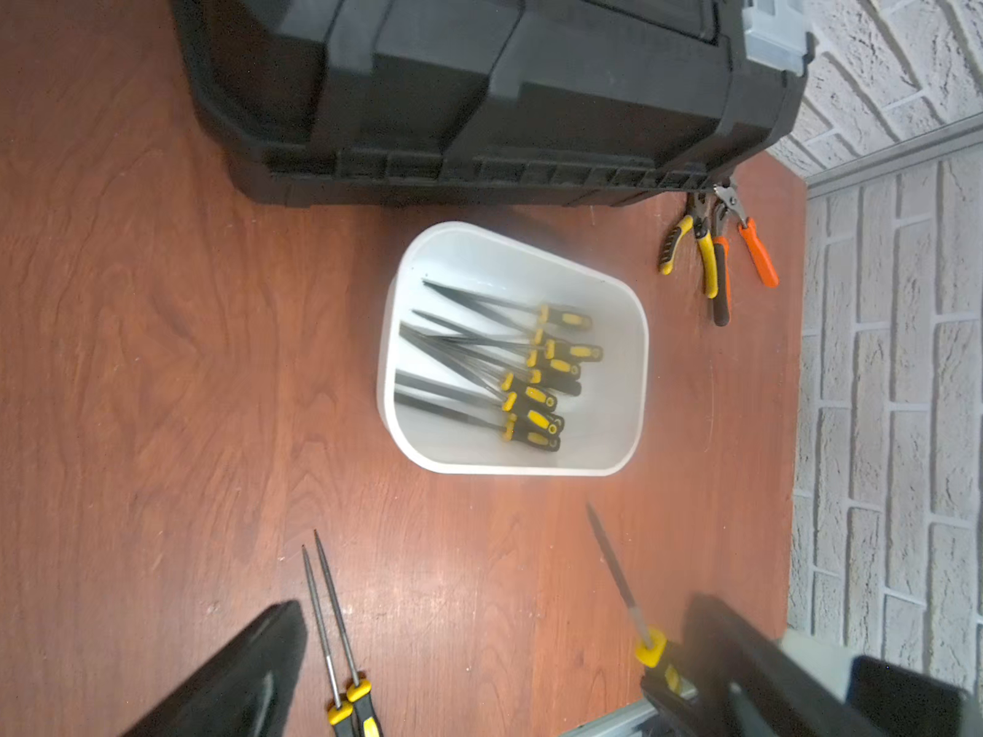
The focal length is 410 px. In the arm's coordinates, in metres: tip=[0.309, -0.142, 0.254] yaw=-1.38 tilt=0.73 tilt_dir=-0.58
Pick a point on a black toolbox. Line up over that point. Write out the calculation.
Black toolbox: at (361, 101)
Spot straight below the gripper: (319, 462)
Offset right in the picture ≈ -0.010 m (measured in the arm's xy plane; from this camera angle, the point appears right of the landing spot)
Offset up in the picture ≈ 0.162 m
Picture right, in the arm's axes = (cos(yaw), sin(yaw)) = (cos(-1.38), sin(-1.38)) = (0.190, -0.982)
Picture up, in the arm's axes = (-sin(yaw), cos(yaw)) = (0.982, 0.190)
Move = offset right × picture right + offset up × picture up = -0.010 × (0.190, -0.982) + 0.162 × (0.982, 0.190) = (0.157, 0.041) m
Target = tip + move = (0.309, -0.142) + (0.157, 0.041) = (0.466, -0.101) m
Distance to move = √(0.157² + 0.041²) = 0.162 m
Lined up already (within 0.02 m)? 0.162 ≥ 0.02, so no
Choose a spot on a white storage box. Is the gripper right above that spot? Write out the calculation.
White storage box: at (464, 257)
Spot straight below the gripper: (319, 462)
Offset right in the picture ≈ 0.103 m
Offset up in the picture ≈ 0.151 m
Picture right, in the arm's axes = (cos(yaw), sin(yaw)) = (cos(-1.38), sin(-1.38)) = (0.190, -0.982)
Picture up, in the arm's axes = (-sin(yaw), cos(yaw)) = (0.982, 0.190)
Move = offset right × picture right + offset up × picture up = 0.103 × (0.190, -0.982) + 0.151 × (0.982, 0.190) = (0.168, -0.072) m
Target = tip + move = (0.309, -0.142) + (0.168, -0.072) = (0.477, -0.214) m
Distance to move = √(0.168² + (-0.072)²) = 0.183 m
Lined up (within 0.02 m)? 0.183 ≥ 0.02, so no
